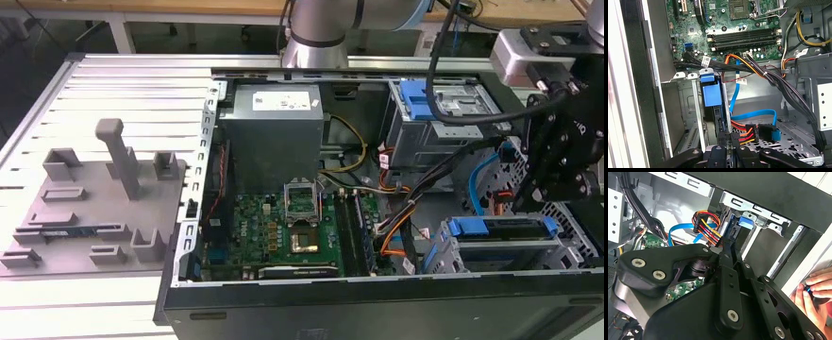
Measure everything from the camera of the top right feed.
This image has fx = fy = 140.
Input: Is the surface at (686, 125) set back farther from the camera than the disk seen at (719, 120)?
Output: Yes
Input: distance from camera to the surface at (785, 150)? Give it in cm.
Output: 21.9 cm
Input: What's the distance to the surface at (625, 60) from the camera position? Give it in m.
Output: 0.325 m
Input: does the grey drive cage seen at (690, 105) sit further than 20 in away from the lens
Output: No
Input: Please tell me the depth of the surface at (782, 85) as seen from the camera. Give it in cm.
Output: 23.7 cm
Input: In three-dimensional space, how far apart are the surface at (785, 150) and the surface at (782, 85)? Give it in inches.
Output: 4.1 in
